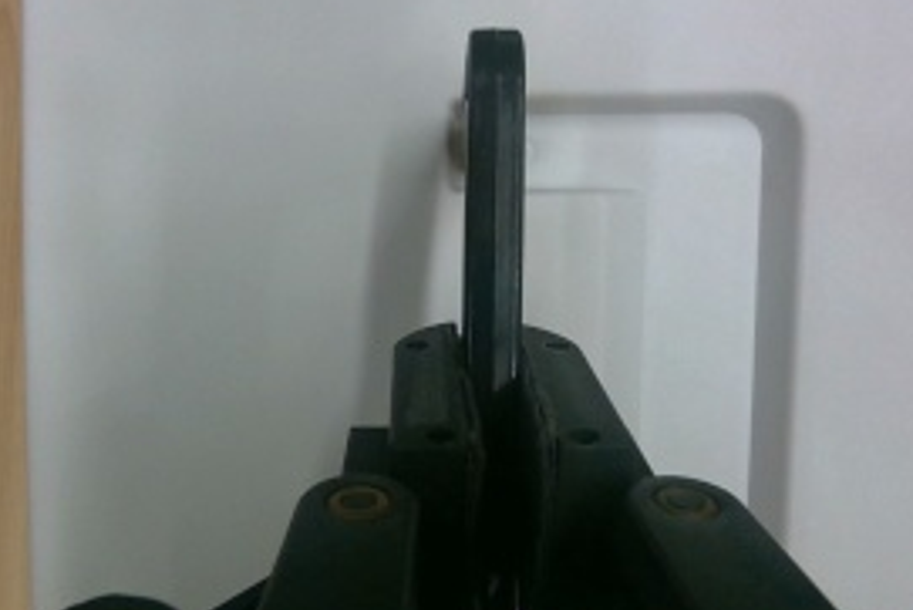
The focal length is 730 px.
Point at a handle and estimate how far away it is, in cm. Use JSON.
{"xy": [496, 197], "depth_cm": 9.4}
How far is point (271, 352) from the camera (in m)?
0.184
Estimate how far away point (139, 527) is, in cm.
18.8
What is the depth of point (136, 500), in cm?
18.8
